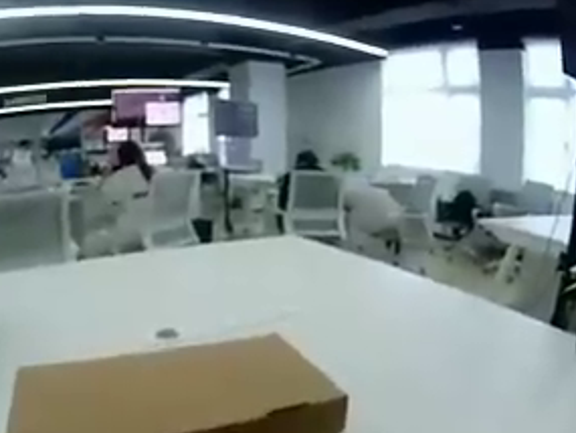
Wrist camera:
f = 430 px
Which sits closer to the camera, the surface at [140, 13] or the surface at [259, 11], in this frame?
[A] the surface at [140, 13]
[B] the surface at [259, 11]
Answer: [A] the surface at [140, 13]
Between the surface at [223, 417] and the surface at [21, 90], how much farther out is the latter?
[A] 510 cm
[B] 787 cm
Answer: [A] 510 cm
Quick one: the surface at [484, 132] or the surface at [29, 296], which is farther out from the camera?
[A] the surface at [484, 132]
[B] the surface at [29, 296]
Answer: [A] the surface at [484, 132]
